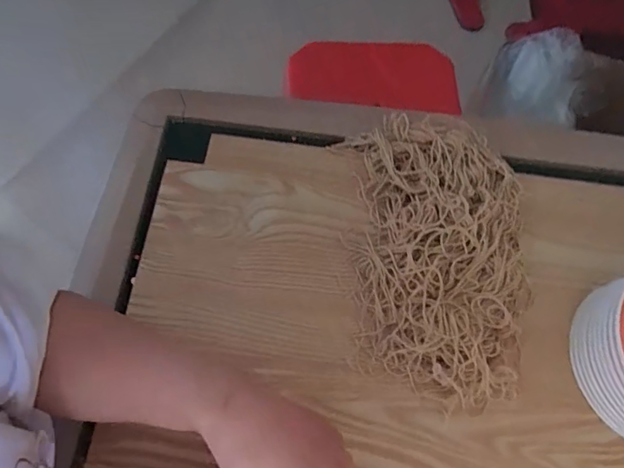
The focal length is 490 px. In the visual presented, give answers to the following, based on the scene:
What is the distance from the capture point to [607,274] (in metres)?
0.52

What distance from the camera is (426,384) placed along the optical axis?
455 mm

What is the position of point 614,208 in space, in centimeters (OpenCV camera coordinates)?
(33.2, -2.8, 54.9)

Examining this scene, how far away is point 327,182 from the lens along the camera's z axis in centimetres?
54.3

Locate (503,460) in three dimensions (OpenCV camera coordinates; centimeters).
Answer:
(17.1, 20.3, 44.3)

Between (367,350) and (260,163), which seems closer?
(367,350)

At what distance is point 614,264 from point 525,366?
0.15 m

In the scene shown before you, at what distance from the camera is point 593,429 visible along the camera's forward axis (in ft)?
1.52

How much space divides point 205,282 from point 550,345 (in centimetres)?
34.8

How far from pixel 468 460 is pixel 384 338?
128 mm

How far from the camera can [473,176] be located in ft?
1.61

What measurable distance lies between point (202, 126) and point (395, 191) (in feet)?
0.79

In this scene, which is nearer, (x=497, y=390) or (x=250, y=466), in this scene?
(x=250, y=466)

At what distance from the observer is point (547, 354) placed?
486mm

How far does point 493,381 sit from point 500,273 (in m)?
0.10

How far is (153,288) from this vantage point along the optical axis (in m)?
0.49

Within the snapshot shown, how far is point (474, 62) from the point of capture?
6.209ft

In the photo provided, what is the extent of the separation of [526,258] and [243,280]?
0.29m

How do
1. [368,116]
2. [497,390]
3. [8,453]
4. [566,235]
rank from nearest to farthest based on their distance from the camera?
[8,453] → [497,390] → [566,235] → [368,116]

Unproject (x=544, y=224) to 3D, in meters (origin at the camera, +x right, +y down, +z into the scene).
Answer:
(0.250, -0.010, 0.537)

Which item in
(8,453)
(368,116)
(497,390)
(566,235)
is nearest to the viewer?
(8,453)

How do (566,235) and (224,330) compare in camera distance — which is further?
(566,235)

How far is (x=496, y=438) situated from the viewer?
44.9cm
